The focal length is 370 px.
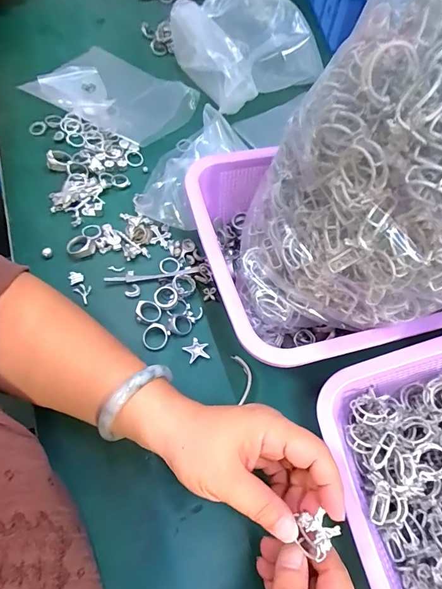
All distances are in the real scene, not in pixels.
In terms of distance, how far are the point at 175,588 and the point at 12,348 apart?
0.703 feet

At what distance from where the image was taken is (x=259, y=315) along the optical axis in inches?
12.54

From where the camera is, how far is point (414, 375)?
299 mm

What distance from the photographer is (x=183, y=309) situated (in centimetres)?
37.4

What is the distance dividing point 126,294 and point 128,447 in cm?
14.8

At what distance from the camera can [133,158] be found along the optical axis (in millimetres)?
475

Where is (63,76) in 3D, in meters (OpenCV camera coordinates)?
(-0.208, -0.281, 0.524)

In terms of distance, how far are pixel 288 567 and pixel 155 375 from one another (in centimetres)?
14.9

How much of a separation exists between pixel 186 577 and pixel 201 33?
0.619m

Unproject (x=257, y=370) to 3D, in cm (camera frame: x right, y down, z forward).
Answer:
(3.4, 7.3, 34.7)

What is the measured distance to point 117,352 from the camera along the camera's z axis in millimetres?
280

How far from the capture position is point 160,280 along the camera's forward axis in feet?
1.262

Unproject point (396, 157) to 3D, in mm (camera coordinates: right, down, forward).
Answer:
(87, -66, 194)

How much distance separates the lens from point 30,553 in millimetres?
186

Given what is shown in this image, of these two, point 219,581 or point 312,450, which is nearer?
point 312,450

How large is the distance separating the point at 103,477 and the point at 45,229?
0.259 meters

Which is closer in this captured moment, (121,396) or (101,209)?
(121,396)

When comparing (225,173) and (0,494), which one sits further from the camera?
(225,173)

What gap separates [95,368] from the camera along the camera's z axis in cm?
26.5

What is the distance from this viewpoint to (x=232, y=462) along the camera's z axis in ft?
0.714

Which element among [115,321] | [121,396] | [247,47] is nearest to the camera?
[121,396]

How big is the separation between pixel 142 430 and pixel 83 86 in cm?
48.6

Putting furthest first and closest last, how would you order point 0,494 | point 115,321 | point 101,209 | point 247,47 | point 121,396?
point 247,47 → point 101,209 → point 115,321 → point 121,396 → point 0,494
